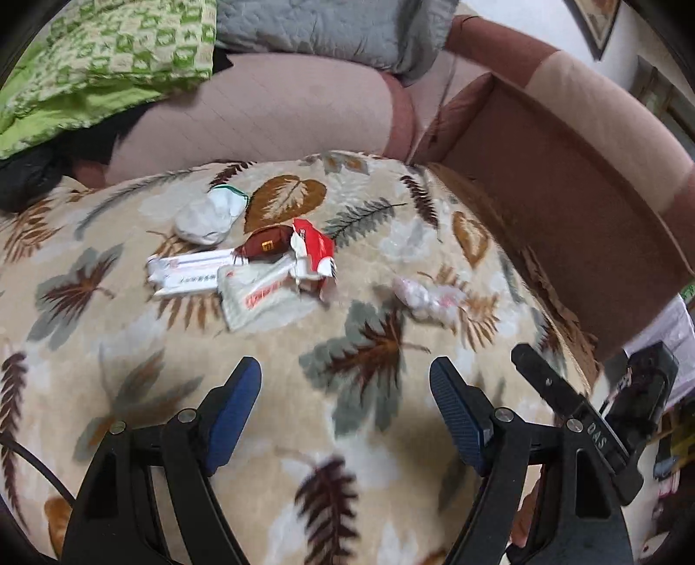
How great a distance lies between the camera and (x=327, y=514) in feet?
0.56

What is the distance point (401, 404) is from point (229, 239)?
11.03 inches

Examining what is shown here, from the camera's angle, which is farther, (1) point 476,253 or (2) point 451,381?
(1) point 476,253

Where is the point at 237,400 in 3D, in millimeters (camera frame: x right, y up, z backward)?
(-39, -40, -86)

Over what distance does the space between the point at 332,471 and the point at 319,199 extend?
374 mm

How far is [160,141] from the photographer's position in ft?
1.07

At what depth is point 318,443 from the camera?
0.21 meters

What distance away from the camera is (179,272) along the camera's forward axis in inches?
9.76

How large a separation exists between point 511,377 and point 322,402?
0.868ft

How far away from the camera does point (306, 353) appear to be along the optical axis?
26.3cm

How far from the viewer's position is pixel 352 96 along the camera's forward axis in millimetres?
469

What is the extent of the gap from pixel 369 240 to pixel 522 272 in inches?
13.67

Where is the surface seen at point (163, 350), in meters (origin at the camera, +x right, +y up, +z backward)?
(-0.177, -0.059, -0.211)

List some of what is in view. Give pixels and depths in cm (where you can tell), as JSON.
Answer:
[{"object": "crumpled white wad", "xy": [208, 214], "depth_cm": 26.8}, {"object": "leaf-patterned blanket", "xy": [130, 330], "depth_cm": 20.3}, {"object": "brown packet", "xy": [267, 243], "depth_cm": 28.3}, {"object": "red-and-white wrapper", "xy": [314, 252], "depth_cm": 26.6}, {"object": "long white box", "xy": [187, 271], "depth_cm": 25.3}, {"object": "brown armrest", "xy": [564, 173]}]

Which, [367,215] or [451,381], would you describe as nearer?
[451,381]

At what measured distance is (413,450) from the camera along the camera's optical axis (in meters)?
0.23

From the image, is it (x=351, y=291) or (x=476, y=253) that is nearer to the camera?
(x=351, y=291)

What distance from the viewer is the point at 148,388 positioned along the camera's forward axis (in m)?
0.18
